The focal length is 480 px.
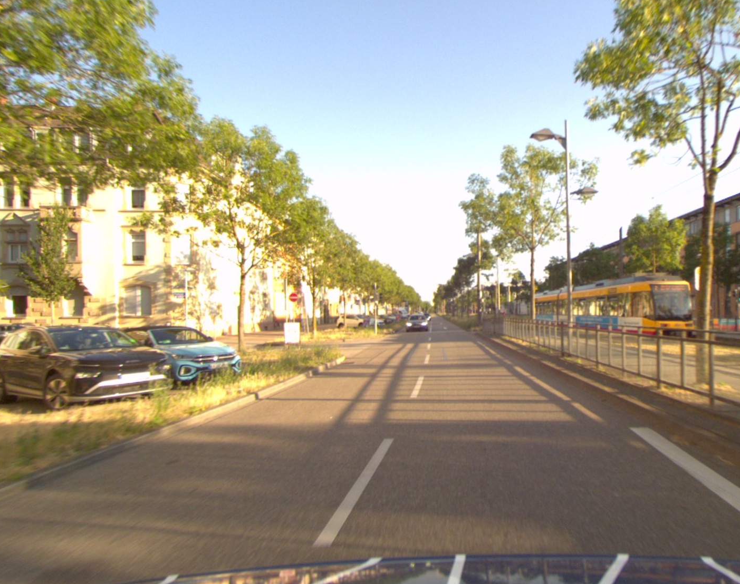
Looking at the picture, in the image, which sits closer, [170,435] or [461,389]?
[170,435]

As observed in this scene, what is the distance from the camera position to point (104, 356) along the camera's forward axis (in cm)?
1039

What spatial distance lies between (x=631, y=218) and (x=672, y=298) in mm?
11047

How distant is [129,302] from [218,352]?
26.1m

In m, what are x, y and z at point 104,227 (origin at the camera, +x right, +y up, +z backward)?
(-16.79, 4.14, -36.06)

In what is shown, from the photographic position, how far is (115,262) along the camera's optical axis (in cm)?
3592

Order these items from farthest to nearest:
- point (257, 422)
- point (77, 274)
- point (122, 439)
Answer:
point (77, 274) > point (257, 422) > point (122, 439)

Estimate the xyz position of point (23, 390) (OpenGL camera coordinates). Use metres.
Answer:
(-6.37, -1.91, -10.57)

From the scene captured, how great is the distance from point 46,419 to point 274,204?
476 inches

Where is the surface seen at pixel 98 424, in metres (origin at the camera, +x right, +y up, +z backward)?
(-3.98, -2.05, -8.22)

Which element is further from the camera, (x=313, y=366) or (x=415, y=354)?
(x=415, y=354)

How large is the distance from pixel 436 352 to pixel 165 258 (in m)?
23.4

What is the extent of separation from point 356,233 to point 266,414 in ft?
122

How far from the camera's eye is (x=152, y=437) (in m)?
7.08

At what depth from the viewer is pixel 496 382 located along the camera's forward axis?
10.5 meters

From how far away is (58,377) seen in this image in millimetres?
9551

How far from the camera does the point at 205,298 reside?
37576 mm

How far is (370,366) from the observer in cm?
1589

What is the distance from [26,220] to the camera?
3679cm

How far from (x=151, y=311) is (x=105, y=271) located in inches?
147

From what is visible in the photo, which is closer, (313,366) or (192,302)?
(313,366)

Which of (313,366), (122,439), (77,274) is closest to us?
(122,439)

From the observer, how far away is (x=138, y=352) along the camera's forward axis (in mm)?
11181
